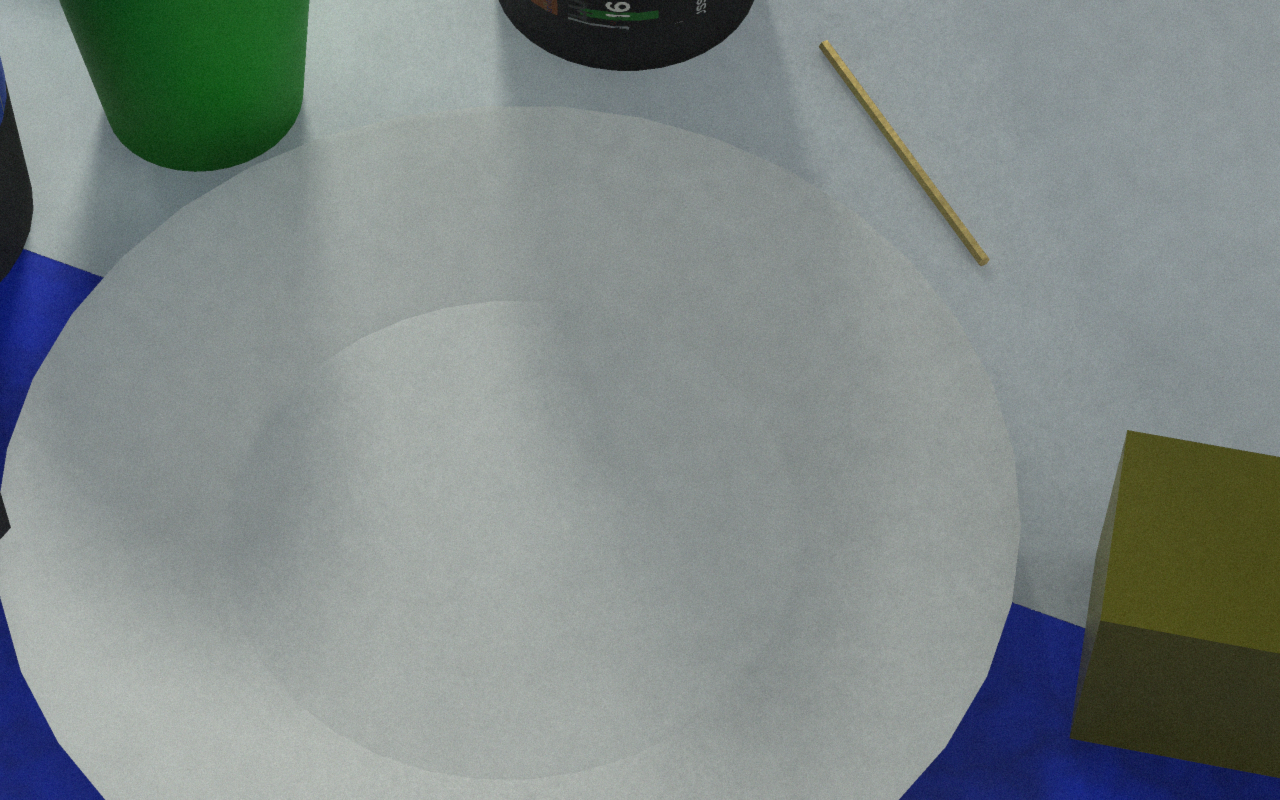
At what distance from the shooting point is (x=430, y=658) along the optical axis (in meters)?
0.625

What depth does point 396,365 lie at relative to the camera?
670mm

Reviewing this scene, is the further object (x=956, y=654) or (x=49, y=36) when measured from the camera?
(x=49, y=36)

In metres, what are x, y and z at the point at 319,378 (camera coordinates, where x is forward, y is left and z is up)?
(0.668, 0.073, 0.005)

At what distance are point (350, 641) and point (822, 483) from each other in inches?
4.33

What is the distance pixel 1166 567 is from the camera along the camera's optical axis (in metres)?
0.589

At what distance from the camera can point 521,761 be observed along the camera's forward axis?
610mm

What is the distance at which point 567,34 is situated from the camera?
723 mm

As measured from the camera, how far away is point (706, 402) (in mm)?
665

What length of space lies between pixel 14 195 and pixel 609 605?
173 millimetres

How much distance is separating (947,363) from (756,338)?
0.149 ft

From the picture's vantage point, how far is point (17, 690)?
624 millimetres

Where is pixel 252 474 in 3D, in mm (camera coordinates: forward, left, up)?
(652, 86, -17)

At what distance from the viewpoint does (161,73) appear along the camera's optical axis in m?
0.673

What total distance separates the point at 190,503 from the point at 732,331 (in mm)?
129

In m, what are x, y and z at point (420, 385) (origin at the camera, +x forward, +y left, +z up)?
(0.667, 0.050, 0.003)

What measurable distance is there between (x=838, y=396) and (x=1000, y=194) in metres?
0.081

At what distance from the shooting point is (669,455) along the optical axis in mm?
656

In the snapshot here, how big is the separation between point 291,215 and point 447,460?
0.073 m

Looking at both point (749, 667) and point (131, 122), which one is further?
point (131, 122)
